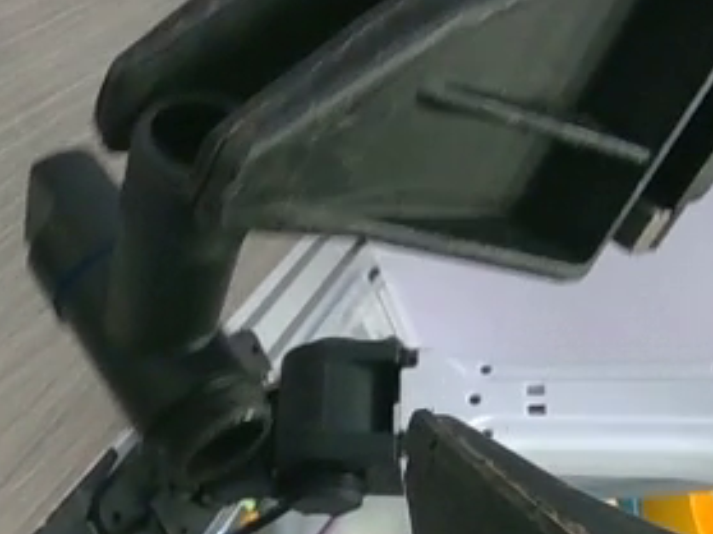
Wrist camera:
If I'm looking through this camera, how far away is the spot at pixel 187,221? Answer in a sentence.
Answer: Measured from the camera, the spot at pixel 187,221 is 13.7 centimeters away.
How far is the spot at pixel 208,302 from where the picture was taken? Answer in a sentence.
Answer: Along the camera's viewing axis, the spot at pixel 208,302 is 15.5 centimeters out.
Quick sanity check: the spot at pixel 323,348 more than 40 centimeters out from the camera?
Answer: Yes.
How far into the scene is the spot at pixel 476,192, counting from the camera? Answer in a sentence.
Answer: In camera coordinates, the spot at pixel 476,192 has a depth of 17.0 centimeters.
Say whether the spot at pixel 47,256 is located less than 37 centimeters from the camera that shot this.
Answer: Yes.
